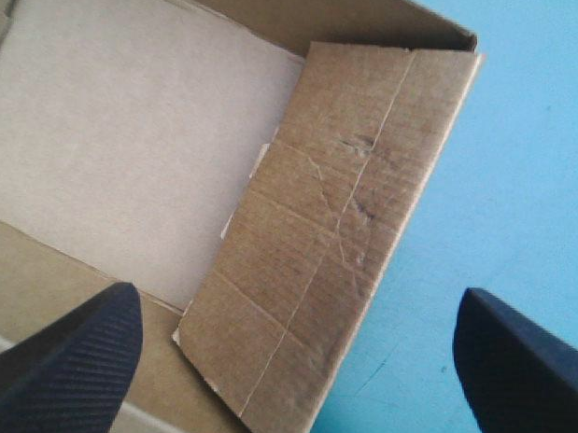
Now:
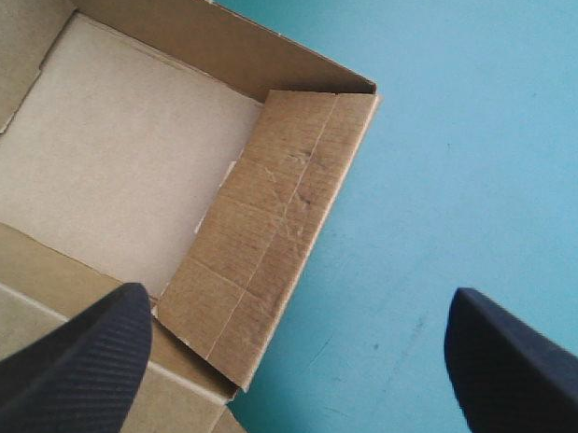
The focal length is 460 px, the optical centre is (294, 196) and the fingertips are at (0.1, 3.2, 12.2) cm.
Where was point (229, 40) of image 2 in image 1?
out of view
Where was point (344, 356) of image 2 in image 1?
[403, 380]
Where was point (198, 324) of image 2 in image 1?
[228, 365]
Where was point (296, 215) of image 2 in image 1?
[354, 233]
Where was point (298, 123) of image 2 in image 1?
[353, 94]
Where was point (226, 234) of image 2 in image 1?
[260, 246]
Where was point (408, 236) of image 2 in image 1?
[488, 232]
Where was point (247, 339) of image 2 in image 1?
[292, 400]
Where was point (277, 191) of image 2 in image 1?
[326, 194]
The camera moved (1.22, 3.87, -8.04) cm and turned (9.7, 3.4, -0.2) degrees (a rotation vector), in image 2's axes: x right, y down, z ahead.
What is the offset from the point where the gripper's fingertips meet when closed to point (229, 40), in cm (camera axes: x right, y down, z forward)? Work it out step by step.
In image 1: out of view, so can't triangulate
Depth by eye ≈ 30.4 cm
Right of the camera = (x - centre x) × depth / focal length = (229 - 294) × 30.4 / 460 = -4.3 cm
Down from the camera = (y - centre y) × depth / focal length = (40 - 196) × 30.4 / 460 = -10.3 cm
Offset = (right, down, depth) - fingertips = (-4.3, -10.3, 30.4) - (0.1, 3.2, 12.2) = (-4.4, -13.5, 18.2) cm
Between the fingers? no
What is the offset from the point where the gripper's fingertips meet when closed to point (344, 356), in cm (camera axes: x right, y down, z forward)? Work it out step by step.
In image 1: (403, 380)
Lens distortion: small
Without the rotation = (403, 380) rotated by (-9.7, -3.4, 0.2) degrees = (382, 475)
Shift in y = 475 - 356 = 119 px
Pixels from centre = 475 - 196 = 279 px
Depth = (focal length × move down - pixels from centre × move ahead) / shift = (460 × 3.87 - 279 × (-8.04)) / 119 = (1780.2 - (-2243.16)) / 119 = 4023.36 / 119 = 33.8 cm
Right of the camera = (x - centre x) × depth / focal length = (344 - 294) × 33.8 / 460 = 3.7 cm
Down from the camera = (y - centre y) × depth / focal length = (356 - 196) × 33.8 / 460 = 11.8 cm
Offset = (right, down, depth) - fingertips = (3.7, 11.8, 33.8) - (0.1, 3.2, 12.2) = (3.6, 8.6, 21.6) cm
Between the fingers? no
